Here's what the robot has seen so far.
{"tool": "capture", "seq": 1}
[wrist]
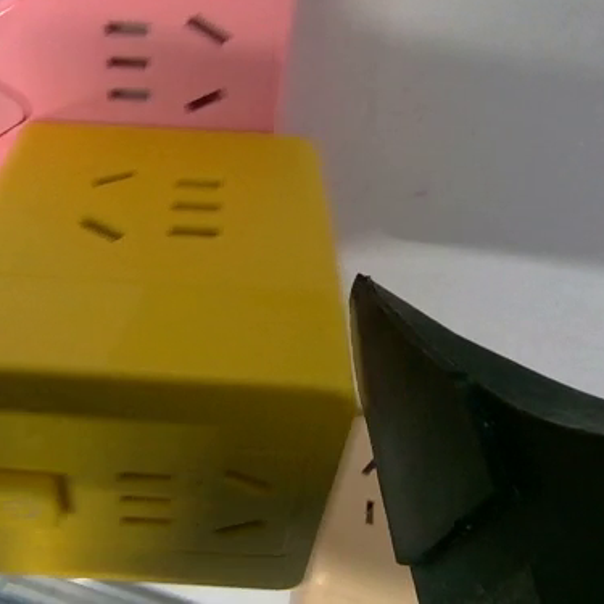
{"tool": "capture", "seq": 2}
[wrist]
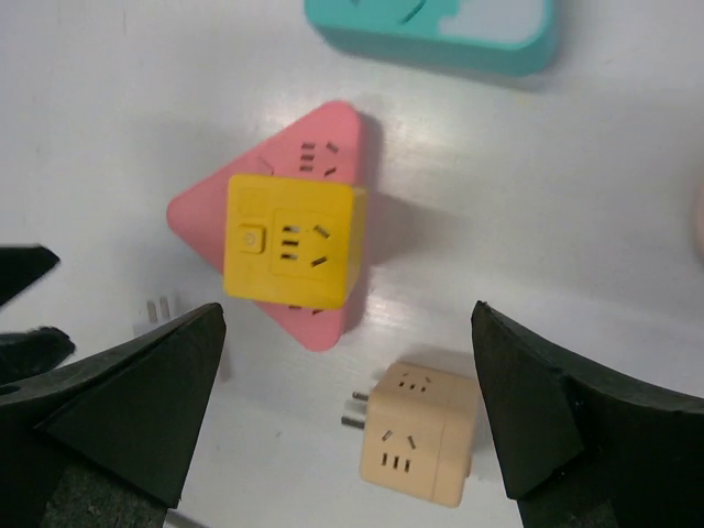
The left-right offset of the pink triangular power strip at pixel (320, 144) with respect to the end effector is 19 millimetres left.
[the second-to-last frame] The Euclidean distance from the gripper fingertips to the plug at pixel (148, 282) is 60 millimetres.
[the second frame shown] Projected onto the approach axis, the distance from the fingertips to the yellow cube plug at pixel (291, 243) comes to 53 millimetres.
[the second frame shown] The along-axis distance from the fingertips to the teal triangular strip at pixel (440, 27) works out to 142 millimetres.
